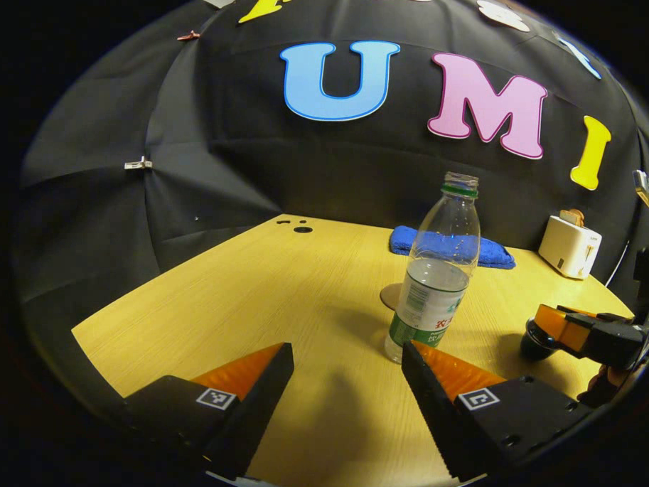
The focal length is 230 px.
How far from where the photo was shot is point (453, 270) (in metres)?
0.154

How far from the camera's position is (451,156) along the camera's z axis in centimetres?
48.1

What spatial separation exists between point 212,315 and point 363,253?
0.343 m

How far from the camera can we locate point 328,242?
557 millimetres

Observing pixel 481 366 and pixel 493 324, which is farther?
pixel 493 324

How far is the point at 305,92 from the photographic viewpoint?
0.478 meters

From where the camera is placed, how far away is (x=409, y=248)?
50.5cm

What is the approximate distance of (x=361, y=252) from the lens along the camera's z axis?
1.681 ft

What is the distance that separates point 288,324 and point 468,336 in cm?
24.7

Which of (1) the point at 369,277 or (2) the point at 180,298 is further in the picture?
(1) the point at 369,277

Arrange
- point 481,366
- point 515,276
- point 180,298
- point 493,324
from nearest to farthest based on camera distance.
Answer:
point 481,366, point 493,324, point 180,298, point 515,276

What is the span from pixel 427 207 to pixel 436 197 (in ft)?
0.134

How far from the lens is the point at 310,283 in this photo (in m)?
0.386

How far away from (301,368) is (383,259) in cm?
32.3

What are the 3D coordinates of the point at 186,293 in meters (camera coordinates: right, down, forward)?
(-0.235, 0.094, 0.328)

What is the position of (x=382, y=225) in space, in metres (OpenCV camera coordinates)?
(0.169, -0.062, 0.655)

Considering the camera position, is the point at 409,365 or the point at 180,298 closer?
the point at 409,365

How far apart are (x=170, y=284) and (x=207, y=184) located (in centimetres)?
43.7

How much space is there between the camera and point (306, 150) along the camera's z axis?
58.4cm

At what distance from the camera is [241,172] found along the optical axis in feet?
2.183

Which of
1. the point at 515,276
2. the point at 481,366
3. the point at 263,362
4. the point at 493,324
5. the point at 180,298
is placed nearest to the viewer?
the point at 263,362

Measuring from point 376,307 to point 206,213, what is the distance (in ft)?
2.056

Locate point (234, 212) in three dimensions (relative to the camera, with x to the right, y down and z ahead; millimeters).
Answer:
(-299, -116, 717)
